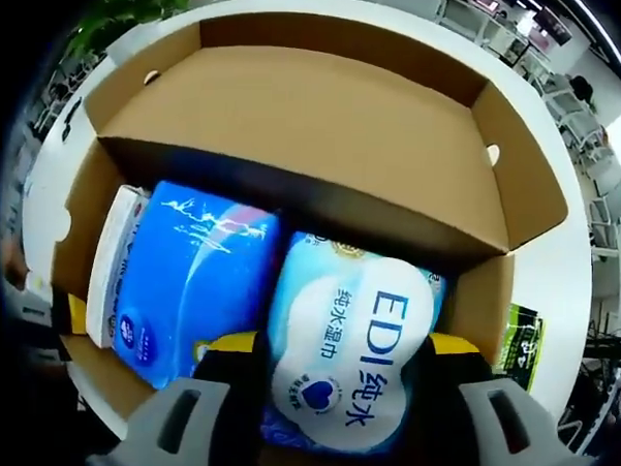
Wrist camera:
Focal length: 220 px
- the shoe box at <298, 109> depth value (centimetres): 10.1
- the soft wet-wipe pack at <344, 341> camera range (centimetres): 9.0
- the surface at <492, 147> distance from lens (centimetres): 10.4
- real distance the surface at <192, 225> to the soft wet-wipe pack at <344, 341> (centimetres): 9.7
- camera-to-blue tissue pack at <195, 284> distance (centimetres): 9.8
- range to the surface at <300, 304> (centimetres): 9.8
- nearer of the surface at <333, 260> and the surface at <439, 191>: surface at <439, 191>
